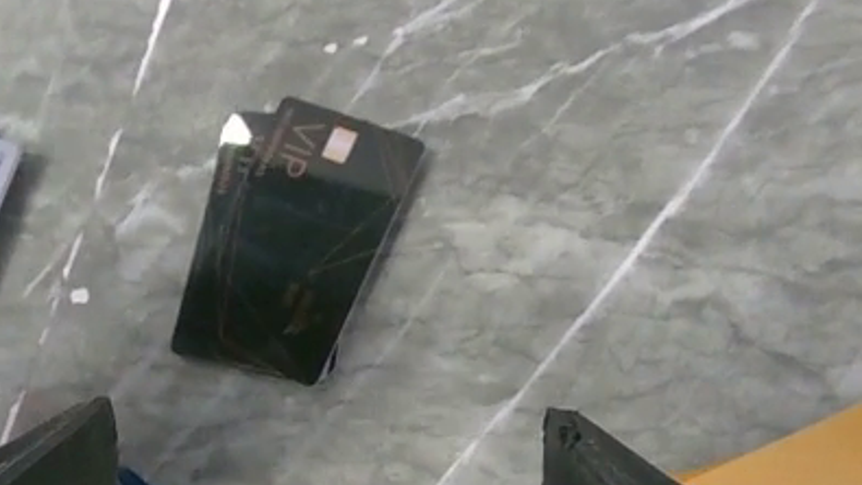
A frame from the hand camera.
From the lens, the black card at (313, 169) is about 31.0 cm away.
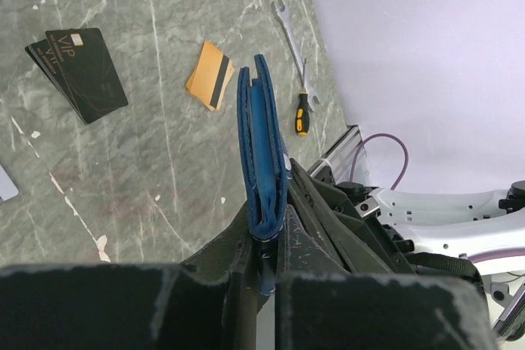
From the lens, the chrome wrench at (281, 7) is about 60.7 cm away.
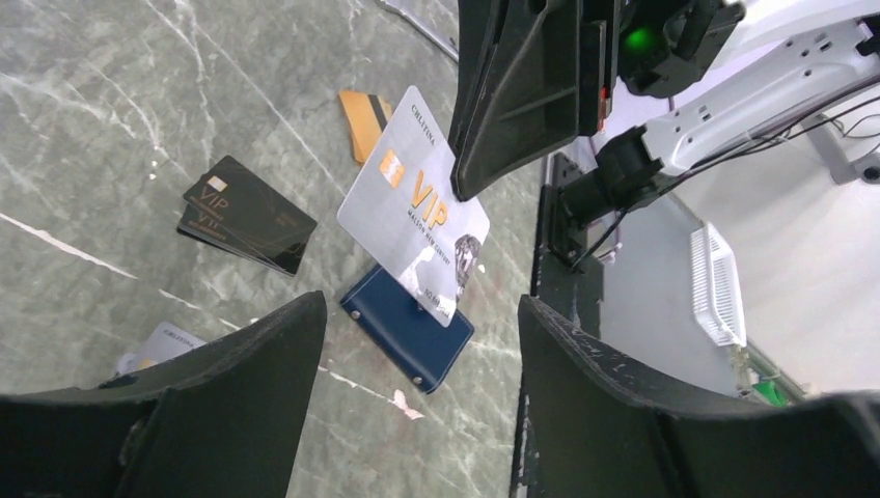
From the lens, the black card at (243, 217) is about 32.6 cm away.
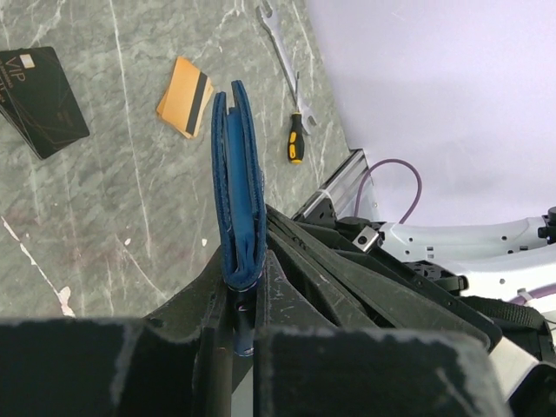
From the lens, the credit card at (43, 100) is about 33.6 cm away.
